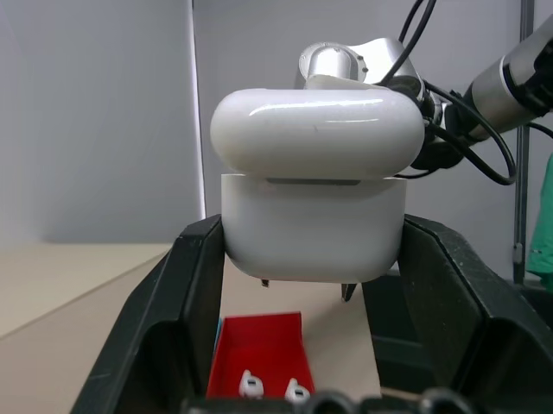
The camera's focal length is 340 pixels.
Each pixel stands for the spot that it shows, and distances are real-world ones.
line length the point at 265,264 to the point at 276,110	4.0 centimeters
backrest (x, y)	backrest not visible
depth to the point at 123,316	6.3 centimeters
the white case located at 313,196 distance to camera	8.7 centimeters
